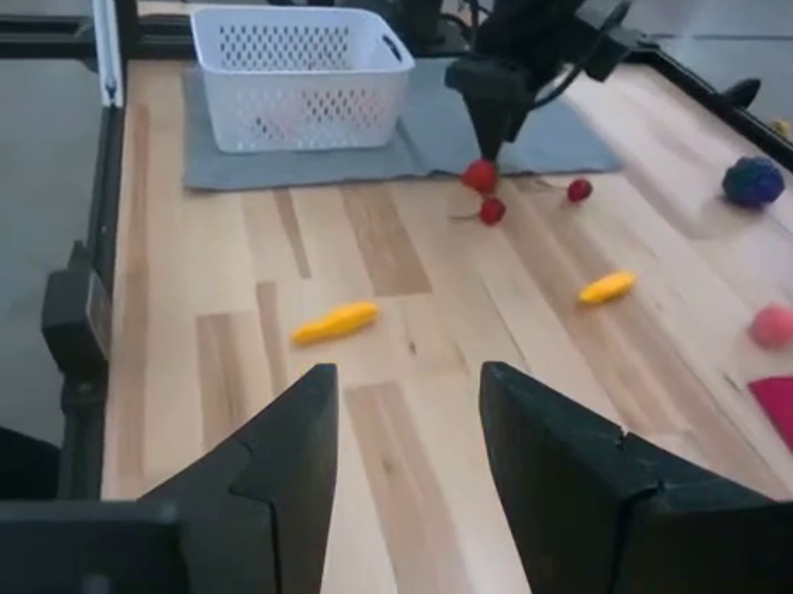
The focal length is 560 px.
Q1. Looking from the bottom of the picture upward, is the small red fruit @ <480, 174> seen earlier than the pink ball?
[A] no [B] yes
A1. [A] no

Q2. Would sliding the dark red fruit @ <491, 212> a little rightward in the image bring it nearer to the pink ball?
[A] no [B] yes
A2. [B] yes

Q3. Which way, left or right in the image, would the pink ball be shoved if the small red fruit @ <480, 174> were pushed straight into it?
[A] right [B] left
A3. [A] right

Q4. Starting a slow downward pan at the top of the picture, which would a viewer see before the other: the small red fruit @ <480, 174> or the pink ball?
[A] the pink ball [B] the small red fruit
A4. [B] the small red fruit

